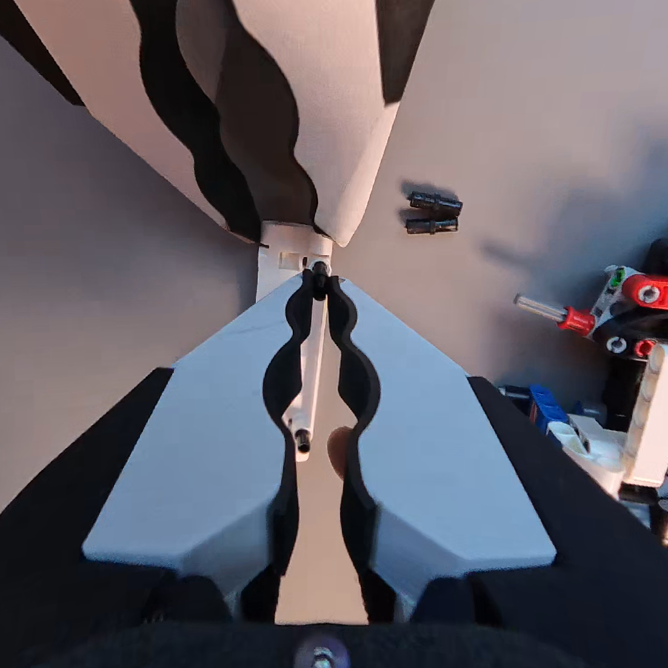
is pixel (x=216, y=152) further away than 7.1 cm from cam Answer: Yes.
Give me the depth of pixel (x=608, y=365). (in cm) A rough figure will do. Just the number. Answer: 17
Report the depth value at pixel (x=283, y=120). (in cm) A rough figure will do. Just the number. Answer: 15
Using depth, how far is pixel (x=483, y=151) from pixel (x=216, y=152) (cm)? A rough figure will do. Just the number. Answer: 8
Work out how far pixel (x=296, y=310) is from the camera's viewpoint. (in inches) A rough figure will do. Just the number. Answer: 5
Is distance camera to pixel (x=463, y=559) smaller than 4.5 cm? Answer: No.
